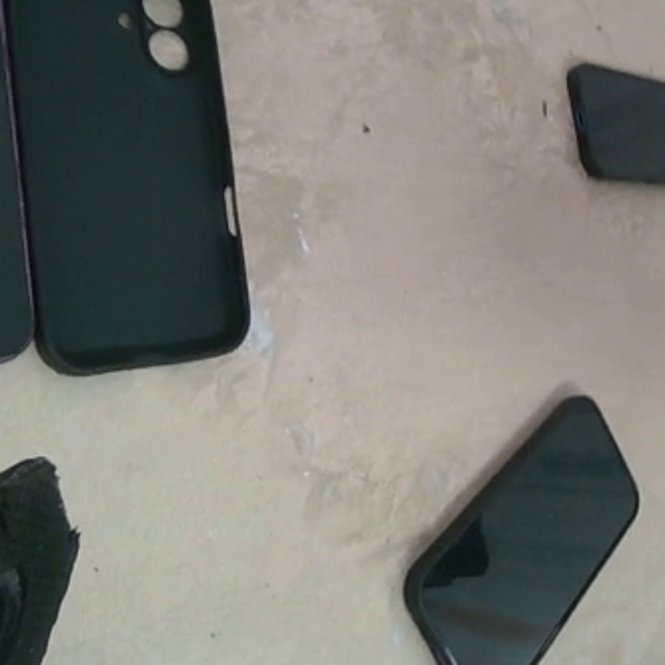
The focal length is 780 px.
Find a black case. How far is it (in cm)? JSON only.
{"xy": [139, 279], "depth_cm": 26.9}
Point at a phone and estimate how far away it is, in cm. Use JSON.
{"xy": [495, 589], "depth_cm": 33.9}
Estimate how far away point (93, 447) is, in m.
0.249
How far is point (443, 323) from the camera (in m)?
0.365
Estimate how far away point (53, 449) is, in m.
0.241
